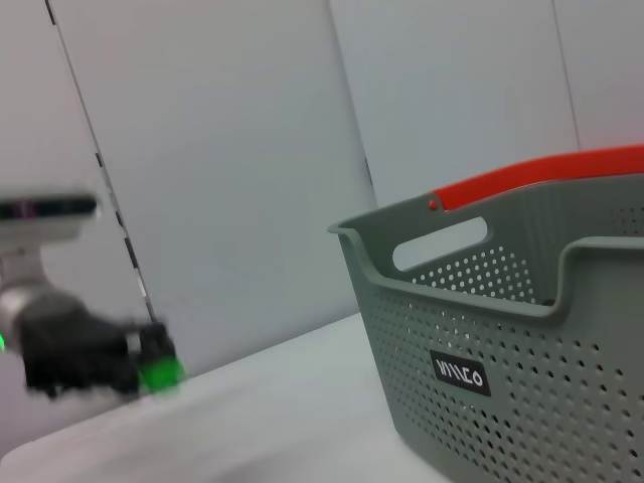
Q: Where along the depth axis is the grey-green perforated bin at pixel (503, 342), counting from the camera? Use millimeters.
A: The camera's distance to the grey-green perforated bin at pixel (503, 342) comes out to 337 mm.
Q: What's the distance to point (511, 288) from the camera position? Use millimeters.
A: From the lens, point (511, 288) is about 608 mm away.
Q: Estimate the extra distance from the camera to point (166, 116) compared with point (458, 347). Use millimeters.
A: Along the optical axis, point (166, 116) is offset behind point (458, 347) by 457 mm.
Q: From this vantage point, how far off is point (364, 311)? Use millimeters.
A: Seen from the camera, point (364, 311) lies at a depth of 508 mm.
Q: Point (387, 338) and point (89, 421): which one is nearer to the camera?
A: Depth-wise, of point (387, 338) and point (89, 421), the nearer is point (387, 338).
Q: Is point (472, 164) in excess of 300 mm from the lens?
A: yes
